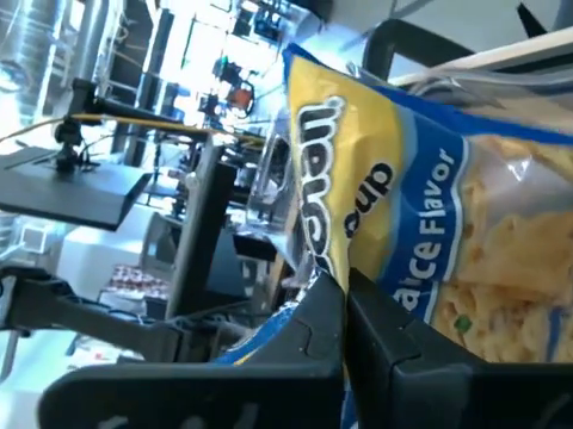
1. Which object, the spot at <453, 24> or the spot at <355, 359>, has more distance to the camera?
the spot at <453, 24>
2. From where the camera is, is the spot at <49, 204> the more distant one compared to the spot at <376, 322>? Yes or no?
yes
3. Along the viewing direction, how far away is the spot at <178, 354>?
51.2 cm
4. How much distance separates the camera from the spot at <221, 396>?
3.5 cm
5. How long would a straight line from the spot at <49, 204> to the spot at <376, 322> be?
84.5 cm
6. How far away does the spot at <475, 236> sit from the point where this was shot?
11.8 cm
